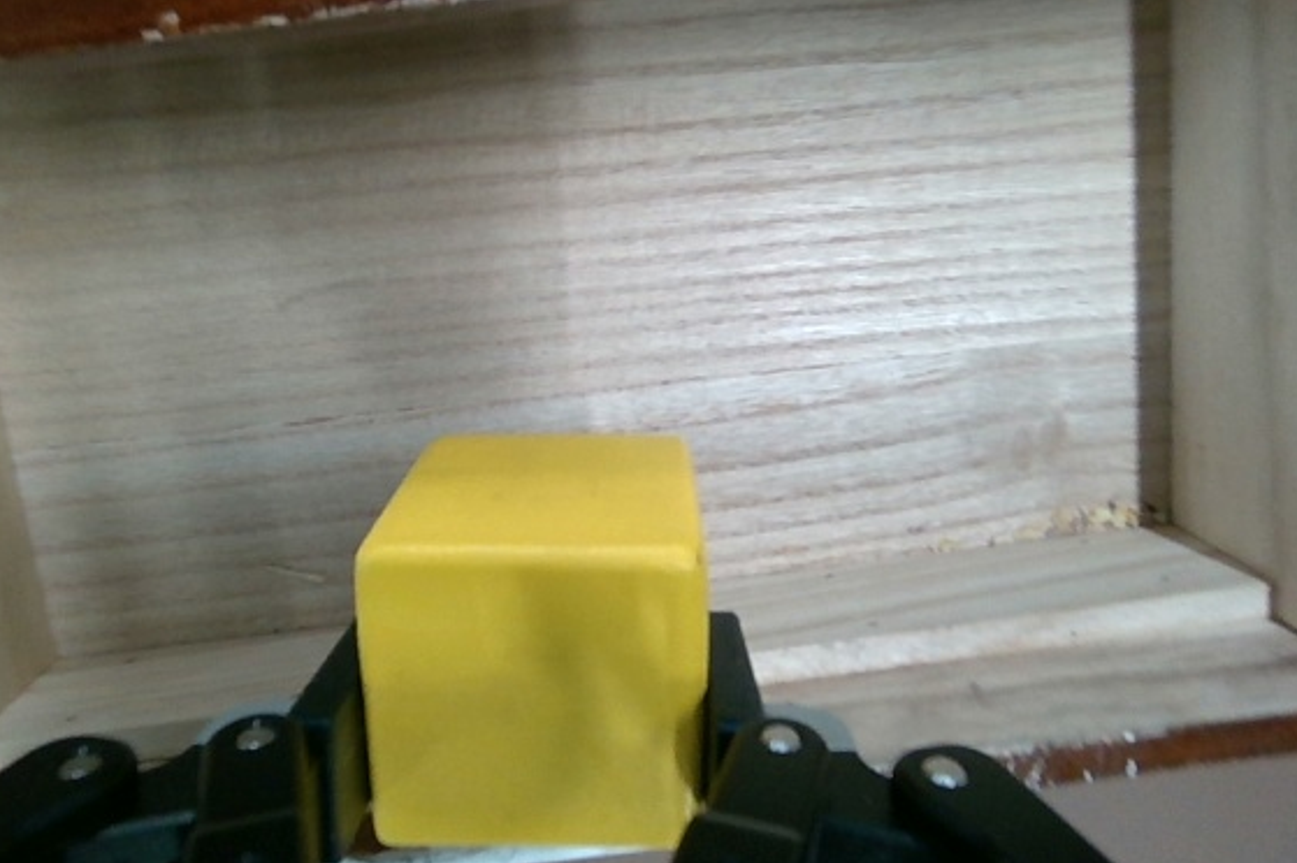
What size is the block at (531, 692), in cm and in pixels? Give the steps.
True span ≈ 7.0 cm
Edge pixels: (531, 437), (531, 843)
Span in the image = 843 - 437 = 406 px
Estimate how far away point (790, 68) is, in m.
0.201
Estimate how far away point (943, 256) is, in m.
0.209
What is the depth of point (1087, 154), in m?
0.208
